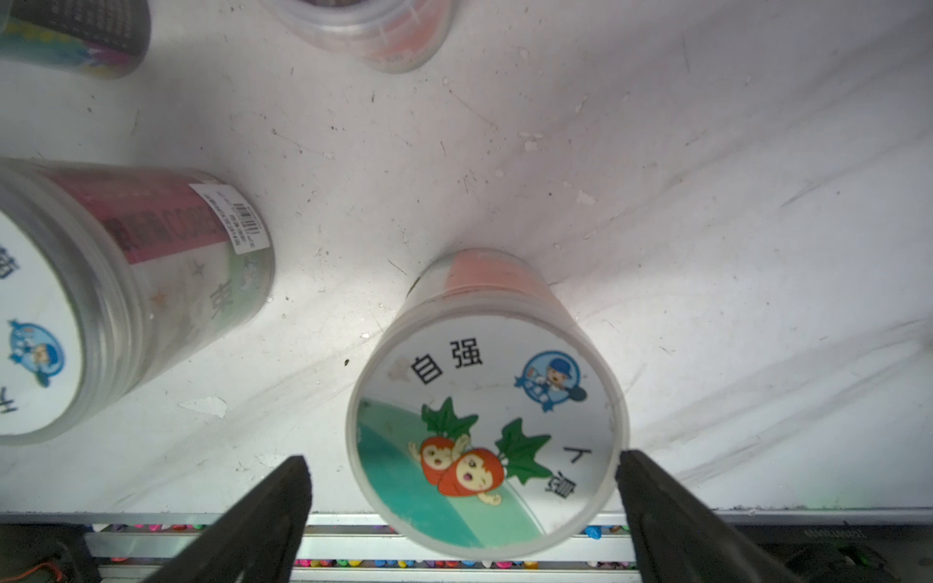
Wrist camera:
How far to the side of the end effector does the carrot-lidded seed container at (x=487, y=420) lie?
right 0.7 cm
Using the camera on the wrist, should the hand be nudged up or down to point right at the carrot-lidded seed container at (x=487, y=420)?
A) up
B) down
A
